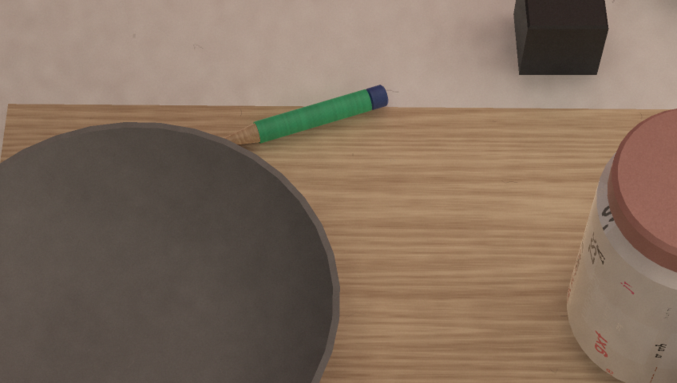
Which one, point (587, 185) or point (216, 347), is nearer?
point (216, 347)

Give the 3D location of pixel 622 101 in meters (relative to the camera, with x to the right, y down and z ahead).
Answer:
(0.138, -0.044, 0.770)

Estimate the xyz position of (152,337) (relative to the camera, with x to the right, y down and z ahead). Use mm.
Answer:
(-81, 64, 691)

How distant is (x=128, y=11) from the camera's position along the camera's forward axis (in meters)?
0.795

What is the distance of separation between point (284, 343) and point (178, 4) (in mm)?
208

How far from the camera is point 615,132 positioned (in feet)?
2.489

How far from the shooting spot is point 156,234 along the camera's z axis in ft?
2.351

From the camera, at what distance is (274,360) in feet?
2.216

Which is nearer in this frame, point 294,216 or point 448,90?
point 294,216

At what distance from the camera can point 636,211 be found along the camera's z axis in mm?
603

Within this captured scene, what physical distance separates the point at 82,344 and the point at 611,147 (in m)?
0.265

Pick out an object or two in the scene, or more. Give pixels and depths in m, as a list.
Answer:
- pen (312, 116): 0.749 m

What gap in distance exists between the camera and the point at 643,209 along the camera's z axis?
0.603 meters

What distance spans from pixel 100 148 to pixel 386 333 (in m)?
0.152

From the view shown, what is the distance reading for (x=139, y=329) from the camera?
693 millimetres

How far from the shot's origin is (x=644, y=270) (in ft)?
2.002

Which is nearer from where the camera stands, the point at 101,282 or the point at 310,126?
the point at 101,282

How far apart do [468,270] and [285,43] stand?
155mm
